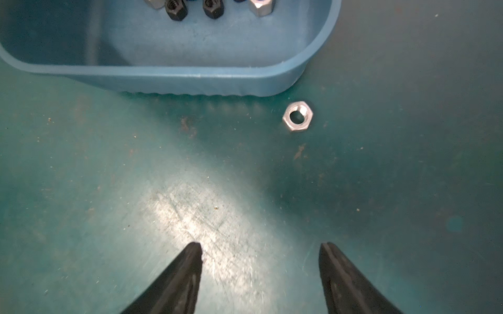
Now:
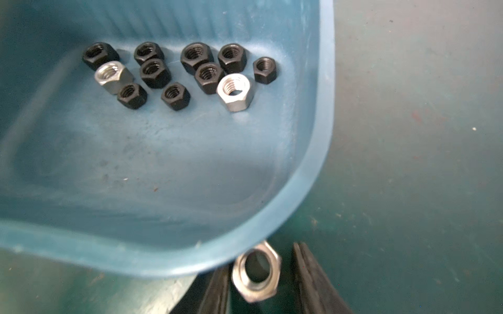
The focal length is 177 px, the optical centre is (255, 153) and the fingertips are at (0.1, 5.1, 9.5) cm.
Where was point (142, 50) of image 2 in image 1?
out of view
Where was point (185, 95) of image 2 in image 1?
[221, 3]
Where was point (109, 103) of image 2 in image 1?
[156, 17]
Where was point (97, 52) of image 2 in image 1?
out of view
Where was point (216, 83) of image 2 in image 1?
out of view
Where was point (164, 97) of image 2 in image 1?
[206, 6]
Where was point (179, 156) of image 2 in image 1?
[226, 55]
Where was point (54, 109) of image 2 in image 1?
[110, 27]
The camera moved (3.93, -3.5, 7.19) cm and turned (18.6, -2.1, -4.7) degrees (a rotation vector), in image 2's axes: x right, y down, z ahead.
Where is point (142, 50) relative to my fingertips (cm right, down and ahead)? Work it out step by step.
Match in image 1: out of view, so can't triangulate
Depth by eye ≈ 16.4 cm
Right of the camera ≈ -10.6 cm
Down from the camera ≈ -9.0 cm
From the fingertips = (right, down, depth) - fingertips = (-10.6, -9.0, 16.4) - (0.1, 5.1, 9.5) = (-10.7, -14.1, 6.9) cm
Is that point where the fingertips would close? no
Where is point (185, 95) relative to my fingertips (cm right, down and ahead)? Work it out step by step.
Match in image 1: (221, 3)
Lens distortion: small
With the camera's turn undone = (221, 3) rotated by (-18.6, 2.1, 4.7) degrees = (241, 82)
Disparity in x = 241 - 185 = 56 px
Pixels from centre = 241 - 255 = -14 px
Depth = (focal length * move right - pixels from centre * move ahead) / disparity = (177 * 3.93 - (-14) * 7.19) / 56 = (695.61 - (-100.66)) / 56 = 796.27 / 56 = 14.2 cm
Right of the camera ≈ -5.6 cm
Down from the camera ≈ -4.4 cm
From the fingertips = (right, down, depth) - fingertips = (-5.6, -4.4, 14.2) - (0.1, 5.1, 9.5) = (-5.7, -9.5, 4.7) cm
Is that point where the fingertips would close? no
